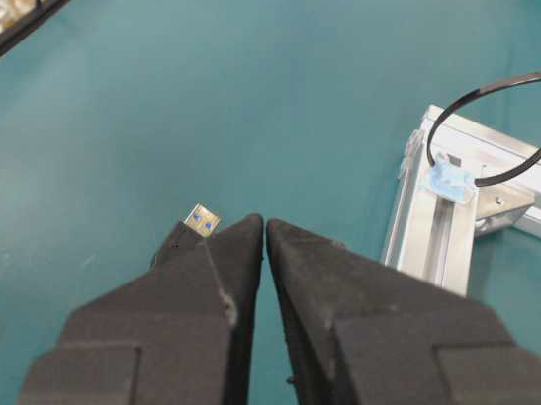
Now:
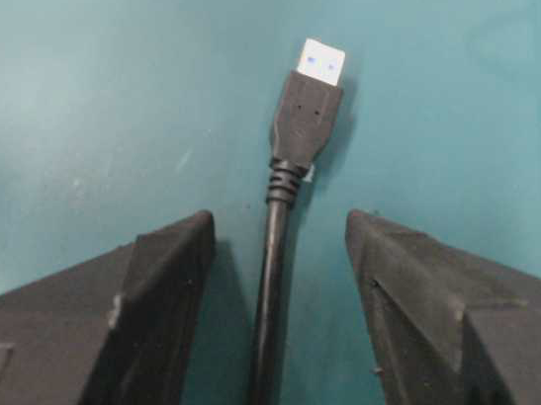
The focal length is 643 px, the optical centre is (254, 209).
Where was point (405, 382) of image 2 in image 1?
on the gripper
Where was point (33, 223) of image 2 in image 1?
out of view
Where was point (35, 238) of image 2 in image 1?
out of view
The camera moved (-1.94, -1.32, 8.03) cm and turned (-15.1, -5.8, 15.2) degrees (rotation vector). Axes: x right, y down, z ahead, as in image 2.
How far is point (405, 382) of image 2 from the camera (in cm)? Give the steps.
Same point in image 1: it moves with the camera, so can't triangulate
Depth: about 11.4 cm
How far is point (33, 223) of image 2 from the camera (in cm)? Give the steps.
Same point in image 1: out of view, so can't triangulate
Depth: about 15.7 cm
